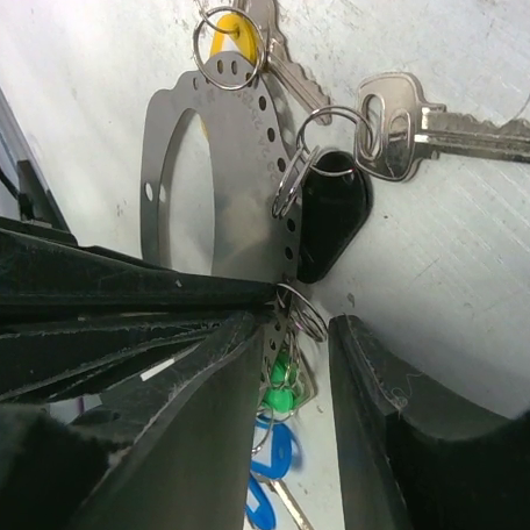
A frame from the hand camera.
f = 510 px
Q: Sweeping sideways from the photo's centre, which direction gets you to the edge without ever passing the silver key at 422,130, left or right?
A: left
Q: If you cut the photo vertically between the silver key at 422,130 and the black tag at 337,199, would the black tag at 337,199 be on the right-hand piece?
A: no
